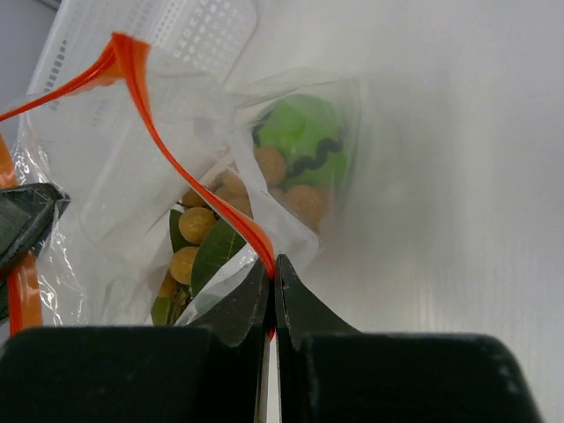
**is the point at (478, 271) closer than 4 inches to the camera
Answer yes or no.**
No

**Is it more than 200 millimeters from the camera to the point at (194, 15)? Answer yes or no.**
Yes

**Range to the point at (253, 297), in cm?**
~9.6 centimeters

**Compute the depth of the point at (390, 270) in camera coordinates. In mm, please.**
~275 millimeters

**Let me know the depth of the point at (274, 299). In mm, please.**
~100 millimeters

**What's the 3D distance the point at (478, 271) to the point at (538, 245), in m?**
~0.040 meters

